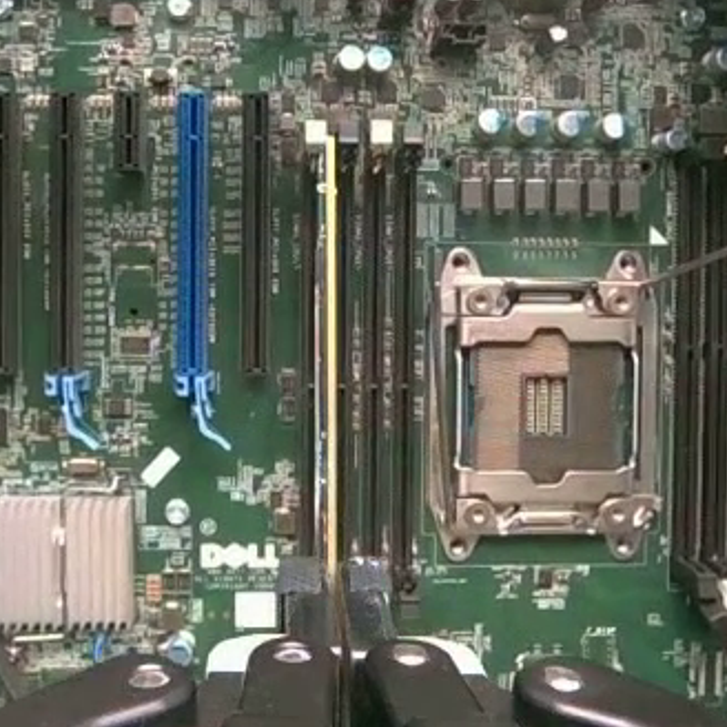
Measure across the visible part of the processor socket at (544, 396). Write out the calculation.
True size ≈ 8.5 cm
Edges: (544, 278), (544, 535)
Size in pixels = 535 - 278 = 257 px
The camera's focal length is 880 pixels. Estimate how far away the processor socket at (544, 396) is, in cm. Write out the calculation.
Distance = focal length * true size / size in pixels = 880 * 8.5 / 257 = 29.1 cm
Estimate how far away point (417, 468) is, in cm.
28.9
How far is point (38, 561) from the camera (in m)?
0.277
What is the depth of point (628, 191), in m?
0.286
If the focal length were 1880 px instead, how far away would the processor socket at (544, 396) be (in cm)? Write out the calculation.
Distance = focal length * true size / size in pixels = 1880 * 8.5 / 257 = 62.2 cm
